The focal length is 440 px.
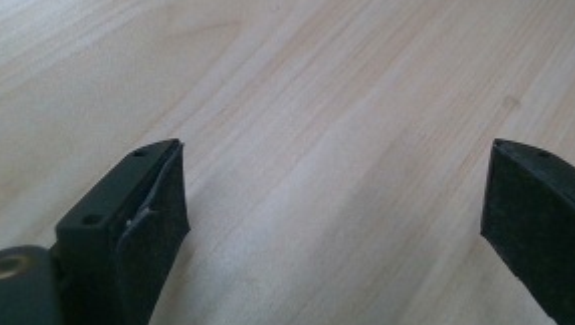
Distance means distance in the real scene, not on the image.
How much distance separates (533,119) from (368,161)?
59mm

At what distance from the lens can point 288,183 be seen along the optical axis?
0.397 feet

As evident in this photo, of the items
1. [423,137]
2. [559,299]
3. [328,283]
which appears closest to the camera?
[559,299]

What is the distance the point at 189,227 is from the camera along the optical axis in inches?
4.45

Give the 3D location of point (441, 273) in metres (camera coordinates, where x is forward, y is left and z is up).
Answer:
(0.113, -0.040, -0.029)

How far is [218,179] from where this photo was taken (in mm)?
120

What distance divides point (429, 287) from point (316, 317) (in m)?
0.030

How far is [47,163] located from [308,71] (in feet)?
0.264

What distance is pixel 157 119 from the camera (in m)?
0.127

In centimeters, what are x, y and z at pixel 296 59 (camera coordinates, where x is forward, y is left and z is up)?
(14.2, -0.3, 3.4)

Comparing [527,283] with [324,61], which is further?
[324,61]

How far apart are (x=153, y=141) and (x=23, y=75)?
46mm

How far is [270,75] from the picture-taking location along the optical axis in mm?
138

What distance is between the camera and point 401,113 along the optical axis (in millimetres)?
136

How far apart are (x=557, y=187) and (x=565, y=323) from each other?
0.074 ft

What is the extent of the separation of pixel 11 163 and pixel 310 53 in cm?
9.3

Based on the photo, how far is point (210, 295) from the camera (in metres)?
0.106

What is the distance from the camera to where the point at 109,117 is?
12.6 cm

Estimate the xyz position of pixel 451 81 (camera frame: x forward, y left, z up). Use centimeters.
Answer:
(14.4, -5.5, 2.7)

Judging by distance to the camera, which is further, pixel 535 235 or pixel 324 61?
pixel 324 61

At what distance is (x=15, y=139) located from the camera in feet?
0.392

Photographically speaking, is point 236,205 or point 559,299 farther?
point 236,205

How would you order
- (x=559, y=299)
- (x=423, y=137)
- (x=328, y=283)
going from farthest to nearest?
1. (x=423, y=137)
2. (x=328, y=283)
3. (x=559, y=299)
